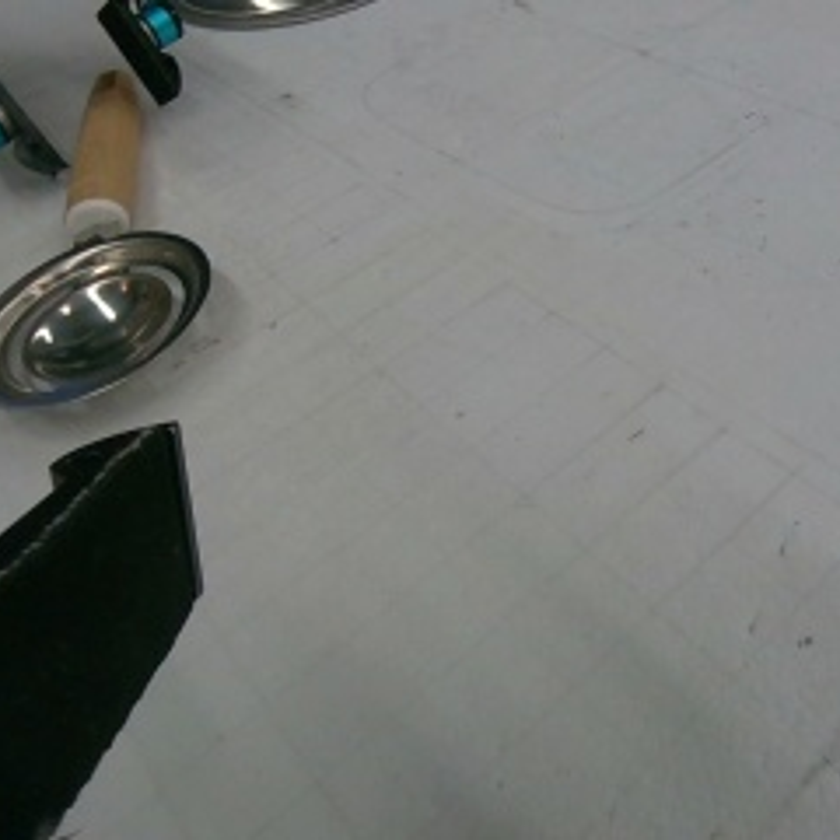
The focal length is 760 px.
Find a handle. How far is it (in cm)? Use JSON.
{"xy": [103, 176], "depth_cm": 25.8}
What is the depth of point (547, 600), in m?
0.160
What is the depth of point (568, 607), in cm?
15.8
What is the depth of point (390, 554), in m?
0.171
